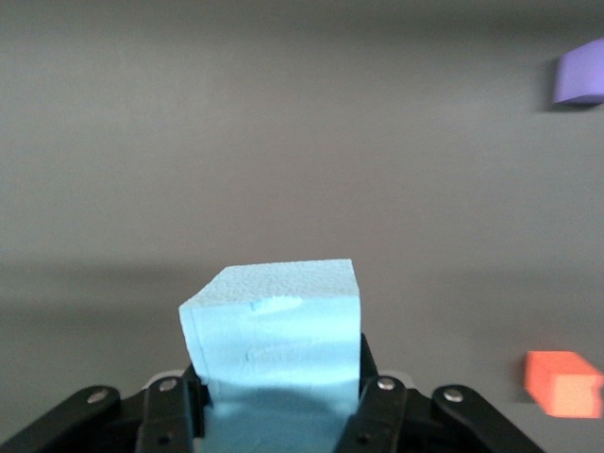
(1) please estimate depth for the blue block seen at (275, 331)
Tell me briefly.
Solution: Around 11.6 cm.
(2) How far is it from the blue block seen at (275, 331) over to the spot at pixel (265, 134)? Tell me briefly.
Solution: That's roughly 42.7 cm.
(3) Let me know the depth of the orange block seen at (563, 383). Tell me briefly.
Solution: Maybe 47.8 cm.
